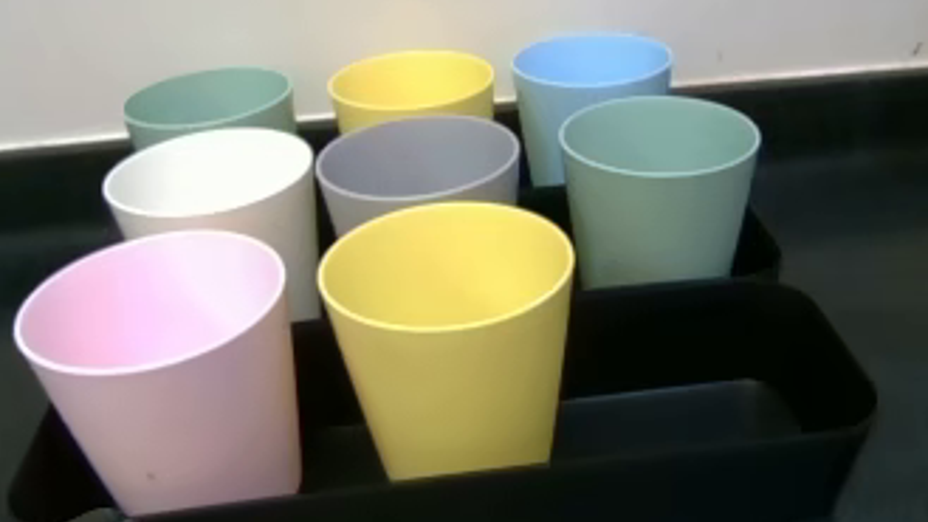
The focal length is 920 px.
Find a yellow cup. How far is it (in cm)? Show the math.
Pixel: (444, 277)
Edge pixels: (438, 203), (471, 469)
Size in pixels = √((471 - 438)² + (469 - 203)²) = 268 px
Actual size ≈ 8.5 cm
Distance from the camera = focal length · actual size / size in pixels = 920 · 8.5 / 268 = 29.2 cm
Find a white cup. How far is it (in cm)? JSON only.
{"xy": [224, 179], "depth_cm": 35.5}
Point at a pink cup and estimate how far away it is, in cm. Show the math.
Pixel: (153, 325)
Edge pixels: (141, 239), (177, 508)
Size in pixels = √((177 - 141)² + (508 - 239)²) = 271 px
Actual size ≈ 8.6 cm
Distance from the camera = focal length · actual size / size in pixels = 920 · 8.6 / 271 = 29.2 cm
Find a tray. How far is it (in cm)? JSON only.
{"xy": [717, 396], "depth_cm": 34.9}
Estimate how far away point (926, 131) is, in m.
0.51
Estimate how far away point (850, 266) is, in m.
0.42
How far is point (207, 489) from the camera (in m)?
0.27
